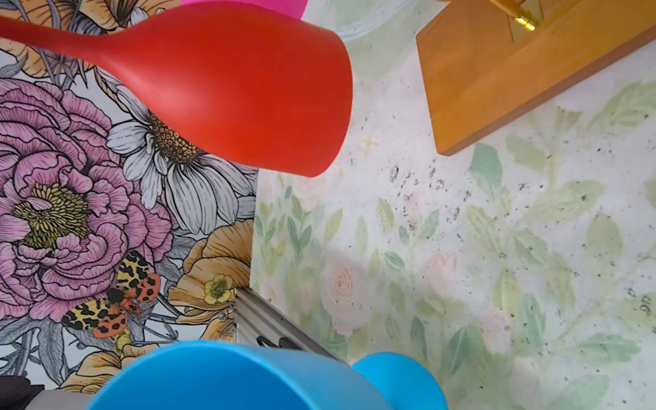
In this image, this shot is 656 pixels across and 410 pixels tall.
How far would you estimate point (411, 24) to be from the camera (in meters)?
0.454

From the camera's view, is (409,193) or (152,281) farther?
(152,281)

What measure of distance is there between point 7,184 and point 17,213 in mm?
40

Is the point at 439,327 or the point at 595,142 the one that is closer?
the point at 595,142

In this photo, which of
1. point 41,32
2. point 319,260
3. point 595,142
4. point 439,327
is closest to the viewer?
point 41,32

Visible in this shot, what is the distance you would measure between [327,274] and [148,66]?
39.7 cm

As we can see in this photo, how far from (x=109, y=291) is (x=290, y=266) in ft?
1.057

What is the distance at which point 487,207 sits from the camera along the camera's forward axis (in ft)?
1.156

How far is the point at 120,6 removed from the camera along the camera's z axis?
68.3 cm

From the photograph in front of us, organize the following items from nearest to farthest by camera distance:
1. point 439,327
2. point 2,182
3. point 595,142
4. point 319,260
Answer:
point 595,142, point 439,327, point 319,260, point 2,182

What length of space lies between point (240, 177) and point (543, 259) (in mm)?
617

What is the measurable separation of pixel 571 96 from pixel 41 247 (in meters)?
0.733

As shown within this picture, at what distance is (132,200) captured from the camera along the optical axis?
0.714 meters

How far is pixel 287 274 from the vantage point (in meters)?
0.657

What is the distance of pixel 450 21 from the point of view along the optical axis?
0.381 m

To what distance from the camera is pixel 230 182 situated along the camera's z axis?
799mm

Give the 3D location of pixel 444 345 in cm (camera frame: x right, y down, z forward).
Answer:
(12.2, 13.7, 37.9)

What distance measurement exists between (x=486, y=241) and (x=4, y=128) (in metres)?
0.662

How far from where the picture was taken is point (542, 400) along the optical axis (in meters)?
0.290

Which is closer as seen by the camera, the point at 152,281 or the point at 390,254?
the point at 390,254

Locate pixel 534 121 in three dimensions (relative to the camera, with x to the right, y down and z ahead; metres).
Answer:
(0.173, -0.064, 0.324)

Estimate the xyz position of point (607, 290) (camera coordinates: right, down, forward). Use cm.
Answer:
(20.6, 5.9, 26.1)

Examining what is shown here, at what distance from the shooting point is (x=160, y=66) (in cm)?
20.3
